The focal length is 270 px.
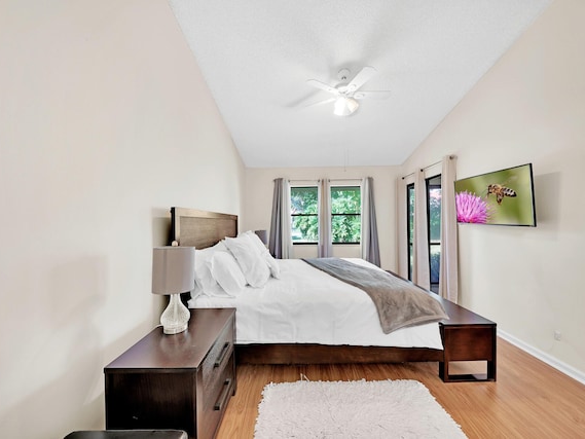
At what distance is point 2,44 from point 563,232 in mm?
3414

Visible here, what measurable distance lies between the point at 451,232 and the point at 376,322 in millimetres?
2164

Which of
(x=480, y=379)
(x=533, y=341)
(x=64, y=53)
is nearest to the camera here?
(x=64, y=53)

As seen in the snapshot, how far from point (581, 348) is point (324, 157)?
3905 millimetres

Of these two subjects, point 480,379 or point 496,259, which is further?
point 496,259

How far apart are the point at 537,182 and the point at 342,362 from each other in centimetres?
229

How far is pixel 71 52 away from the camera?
1153 mm

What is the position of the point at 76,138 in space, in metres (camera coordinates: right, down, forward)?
(-0.92, -0.35, 1.17)

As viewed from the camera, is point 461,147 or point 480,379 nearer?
point 480,379

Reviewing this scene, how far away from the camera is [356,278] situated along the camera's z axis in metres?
2.49

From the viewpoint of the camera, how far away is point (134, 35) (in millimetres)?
1634

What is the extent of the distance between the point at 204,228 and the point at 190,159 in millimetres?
675

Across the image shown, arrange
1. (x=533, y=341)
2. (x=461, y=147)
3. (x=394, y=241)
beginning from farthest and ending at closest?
1. (x=394, y=241)
2. (x=461, y=147)
3. (x=533, y=341)

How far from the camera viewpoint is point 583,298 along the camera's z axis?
6.52 ft

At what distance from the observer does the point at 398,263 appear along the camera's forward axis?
5137mm

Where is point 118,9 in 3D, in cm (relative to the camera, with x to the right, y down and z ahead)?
(-93, -113, 147)

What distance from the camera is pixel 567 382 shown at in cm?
195

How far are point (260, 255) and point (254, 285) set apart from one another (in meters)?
0.43

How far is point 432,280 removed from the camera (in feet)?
14.7

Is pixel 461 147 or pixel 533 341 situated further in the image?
pixel 461 147

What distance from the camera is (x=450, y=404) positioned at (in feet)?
5.76

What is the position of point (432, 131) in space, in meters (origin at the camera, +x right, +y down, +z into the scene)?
(2.11, -1.33, 4.05)

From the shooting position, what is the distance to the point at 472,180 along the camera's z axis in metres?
3.00
